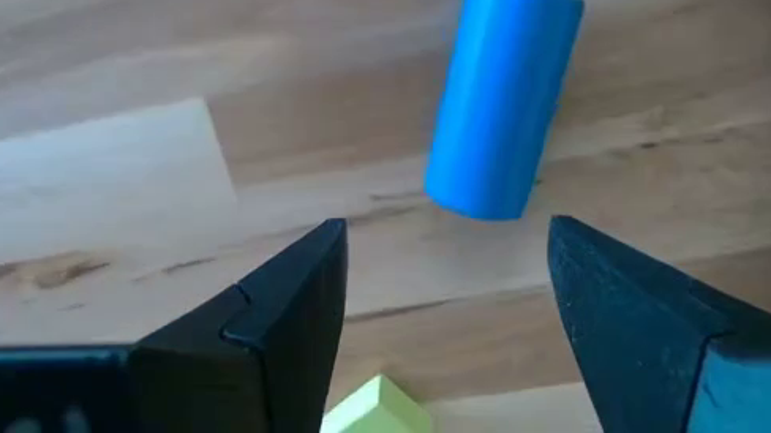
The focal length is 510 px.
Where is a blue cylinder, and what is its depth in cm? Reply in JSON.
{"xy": [504, 94], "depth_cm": 13.2}
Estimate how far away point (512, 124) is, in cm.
13.3
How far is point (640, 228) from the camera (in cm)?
16.6
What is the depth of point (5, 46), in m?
0.162
